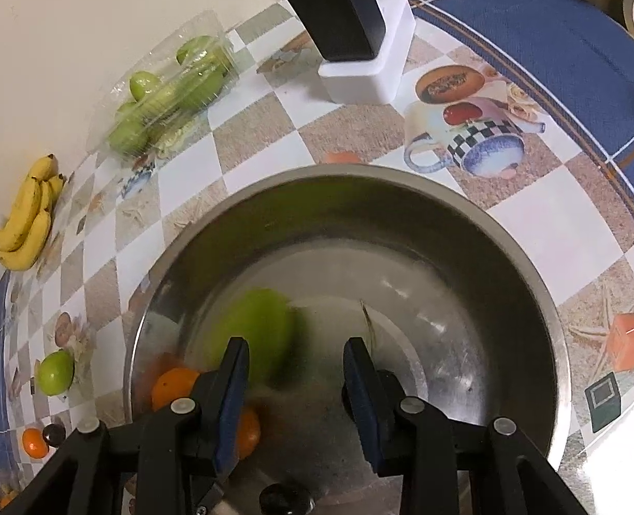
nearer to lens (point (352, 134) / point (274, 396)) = Point (274, 396)
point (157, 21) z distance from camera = 28 centimeters
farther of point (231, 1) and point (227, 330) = Point (231, 1)
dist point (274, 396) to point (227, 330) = 4 centimeters
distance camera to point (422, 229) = 14 centimeters
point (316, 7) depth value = 14 centimeters
